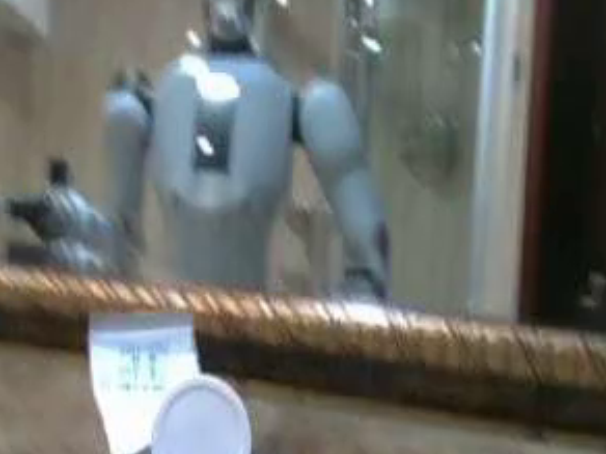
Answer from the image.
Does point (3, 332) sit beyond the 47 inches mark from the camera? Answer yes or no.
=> no
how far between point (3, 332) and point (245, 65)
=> I'd say 30.0 inches.
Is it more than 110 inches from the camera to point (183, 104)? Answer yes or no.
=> no
